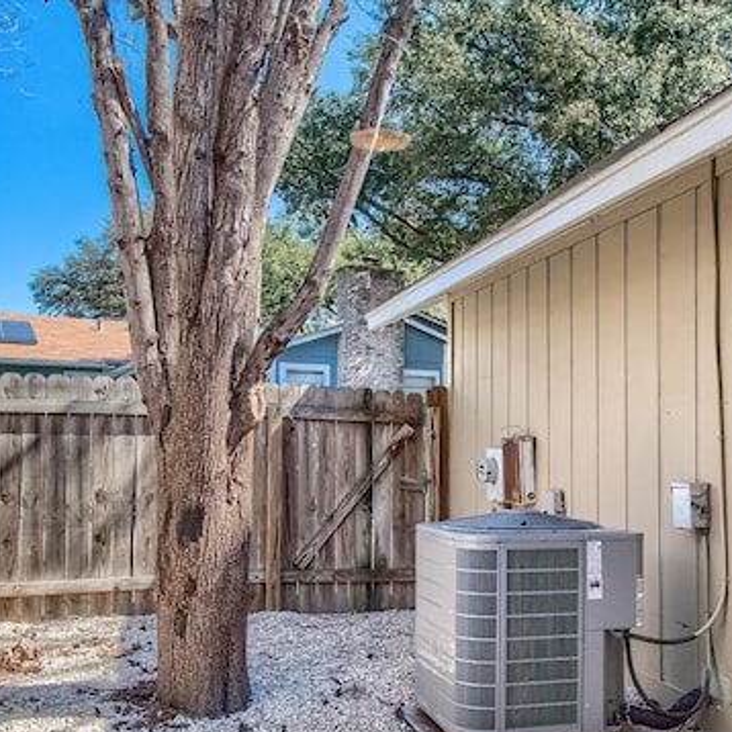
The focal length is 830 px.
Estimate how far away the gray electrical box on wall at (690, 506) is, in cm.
299.4
